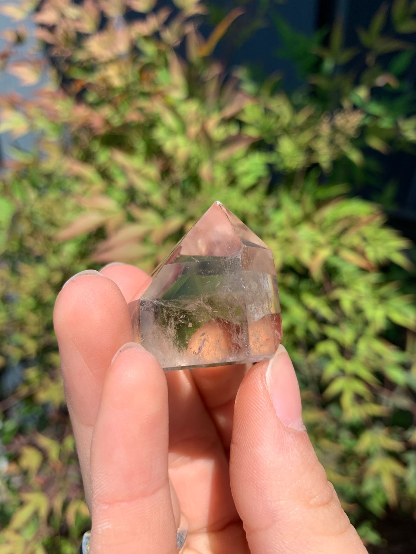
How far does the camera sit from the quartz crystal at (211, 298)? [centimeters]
It's about 10.1 cm away.
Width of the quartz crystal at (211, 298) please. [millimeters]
Roughly 28 mm.
